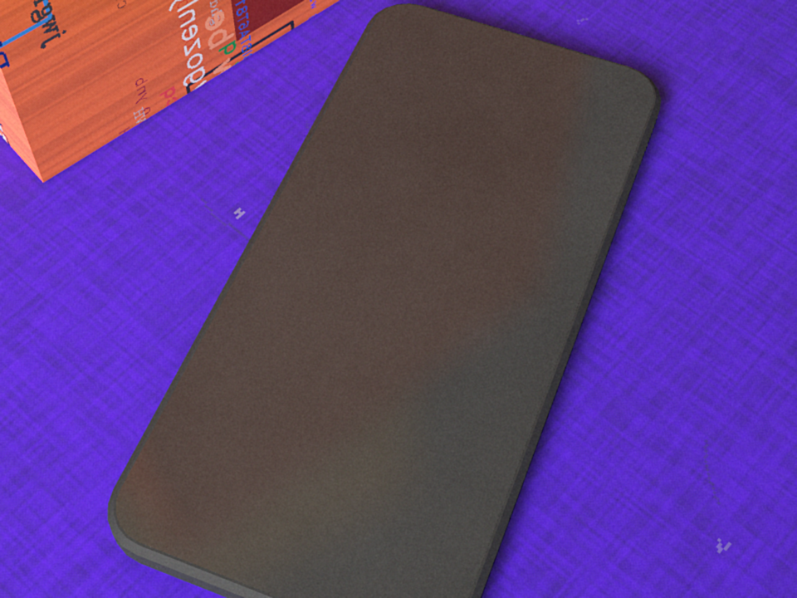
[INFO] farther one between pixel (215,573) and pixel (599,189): Pixel (599,189)
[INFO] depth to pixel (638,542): 10.2in
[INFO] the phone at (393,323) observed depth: 10.9in
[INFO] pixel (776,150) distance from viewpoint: 12.3in
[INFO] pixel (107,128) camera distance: 12.1in
